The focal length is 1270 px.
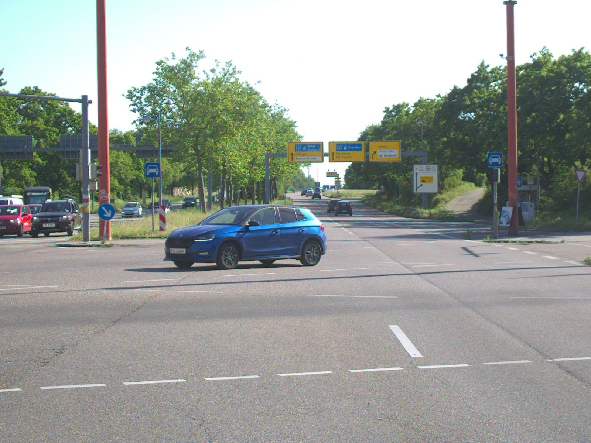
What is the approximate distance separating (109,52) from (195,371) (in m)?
37.5

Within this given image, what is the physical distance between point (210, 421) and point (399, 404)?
1592 millimetres

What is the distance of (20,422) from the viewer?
29.6 feet

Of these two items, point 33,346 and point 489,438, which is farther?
point 33,346

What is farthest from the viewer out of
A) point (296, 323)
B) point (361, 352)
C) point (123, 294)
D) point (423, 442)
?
point (123, 294)

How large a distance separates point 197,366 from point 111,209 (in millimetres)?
32004

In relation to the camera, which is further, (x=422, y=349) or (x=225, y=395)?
(x=422, y=349)

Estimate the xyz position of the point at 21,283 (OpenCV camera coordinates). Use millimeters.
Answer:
(-5066, 1133, 23326)

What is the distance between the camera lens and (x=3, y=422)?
356 inches

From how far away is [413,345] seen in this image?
13.7 metres

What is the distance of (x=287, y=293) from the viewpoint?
2063 cm

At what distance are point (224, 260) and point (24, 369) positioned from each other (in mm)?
16335

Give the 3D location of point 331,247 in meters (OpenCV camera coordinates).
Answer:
(0.84, 0.62, 29.86)

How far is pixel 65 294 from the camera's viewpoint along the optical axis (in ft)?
67.2

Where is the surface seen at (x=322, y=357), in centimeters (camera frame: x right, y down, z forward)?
(27, 134, 1261)

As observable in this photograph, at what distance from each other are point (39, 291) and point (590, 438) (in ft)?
45.8

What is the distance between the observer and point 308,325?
51.5 feet

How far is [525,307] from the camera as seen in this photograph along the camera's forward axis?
18.2 metres

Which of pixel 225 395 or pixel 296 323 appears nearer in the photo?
pixel 225 395

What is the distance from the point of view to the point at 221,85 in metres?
79.6

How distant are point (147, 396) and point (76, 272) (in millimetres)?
17072

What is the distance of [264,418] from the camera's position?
30.0 ft

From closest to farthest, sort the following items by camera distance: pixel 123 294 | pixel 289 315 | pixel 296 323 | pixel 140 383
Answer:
1. pixel 140 383
2. pixel 296 323
3. pixel 289 315
4. pixel 123 294
